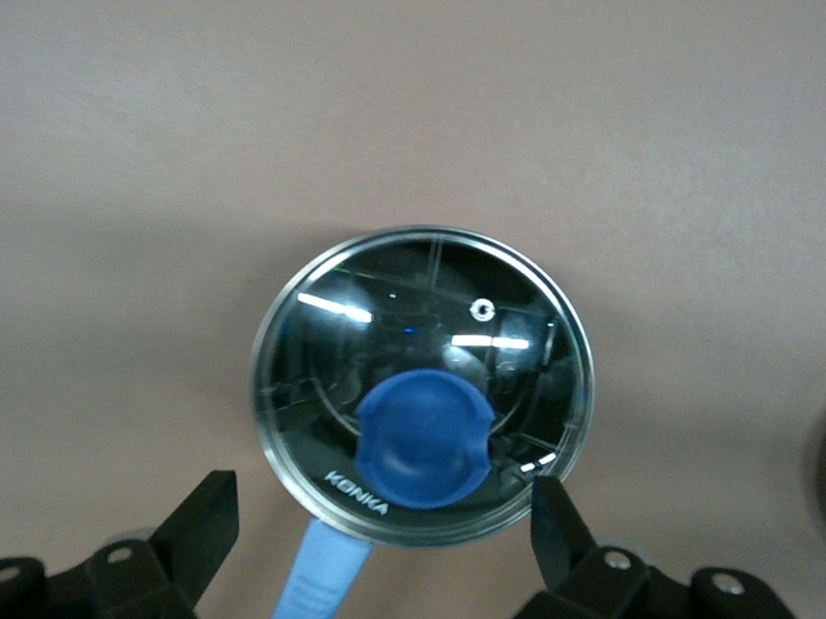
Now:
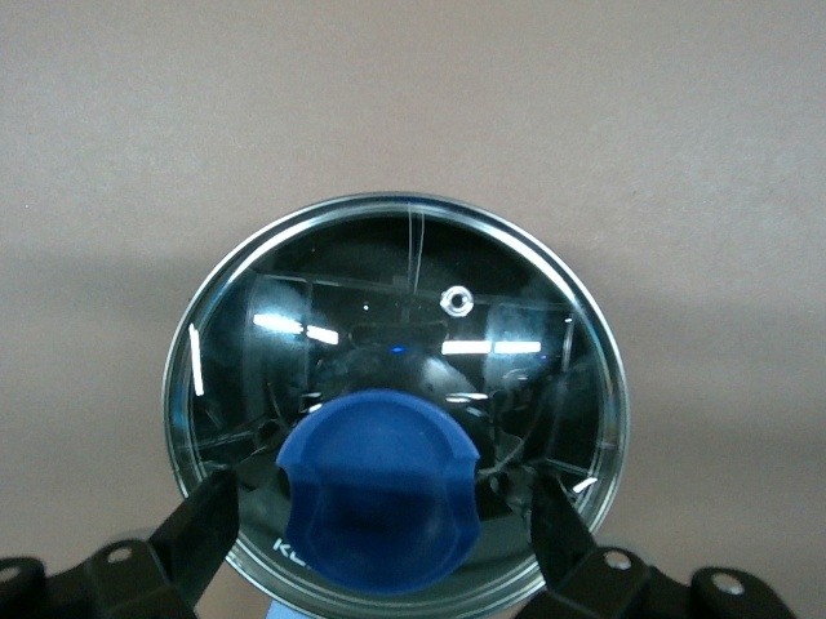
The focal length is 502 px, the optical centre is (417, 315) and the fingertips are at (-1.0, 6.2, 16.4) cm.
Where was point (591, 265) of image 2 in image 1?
[576, 283]
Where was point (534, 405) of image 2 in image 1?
[518, 390]
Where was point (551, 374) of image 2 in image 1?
[535, 367]
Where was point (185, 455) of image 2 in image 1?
[261, 397]
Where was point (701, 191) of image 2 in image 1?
[665, 234]
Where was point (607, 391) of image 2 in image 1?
[579, 384]
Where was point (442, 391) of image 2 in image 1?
[465, 372]
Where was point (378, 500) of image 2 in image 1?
[423, 444]
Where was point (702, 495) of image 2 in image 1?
[640, 471]
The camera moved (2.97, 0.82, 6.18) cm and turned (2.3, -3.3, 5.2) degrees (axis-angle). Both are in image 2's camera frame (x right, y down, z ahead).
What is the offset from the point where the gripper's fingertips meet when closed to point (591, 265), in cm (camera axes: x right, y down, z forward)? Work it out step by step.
Same point in image 1: (576, 283)
Lens distortion: small
With the camera's turn undone = (576, 283) rotated by (-2.3, 3.3, -5.2) degrees = (605, 287)
Disparity in y = 287 - 265 = 22 px
Pixels from centre = 287 - 315 = -28 px
Depth = (focal length · move down - pixels from centre · move ahead) / disparity = (502 · 0.82 - (-28) · 6.18) / 22 = (411.64 - (-173.04)) / 22 = 584.68 / 22 = 26.6 cm
Right of the camera = (x - centre x) · depth / focal length = (591 - 417) · 26.6 / 502 = 9.2 cm
Down from the camera = (y - centre y) · depth / focal length = (265 - 315) · 26.6 / 502 = -2.6 cm
From the fingertips = (right, down, depth) - fingertips = (9.2, -2.6, 26.6) - (-1.0, 6.2, 16.4) = (10.2, -8.8, 10.2) cm
If I closed now, would that point be between the fingertips? no
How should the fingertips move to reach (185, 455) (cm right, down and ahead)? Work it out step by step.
Same point in image 1: (261, 397)
Lens distortion: small
With the camera's turn undone = (261, 397) rotated by (-2.3, 3.3, -5.2) degrees = (300, 429)
Disparity in x = 300 - 185 = 115 px
Pixels from centre = 300 - 417 = -117 px
Depth = (focal length · move right - pixels from centre · move ahead) / disparity = (502 · 2.97 - (-117) · 6.18) / 115 = (1490.94 - (-723.06)) / 115 = 2214 / 115 = 19.3 cm
Right of the camera = (x - centre x) · depth / focal length = (185 - 417) · 19.3 / 502 = -8.9 cm
Down from the camera = (y - centre y) · depth / focal length = (455 - 315) · 19.3 / 502 = 5.4 cm
From the fingertips = (right, down, depth) - fingertips = (-8.9, 5.4, 19.3) - (-1.0, 6.2, 16.4) = (-7.9, -0.8, 2.9) cm
If I closed now, would that point be between the fingertips? no
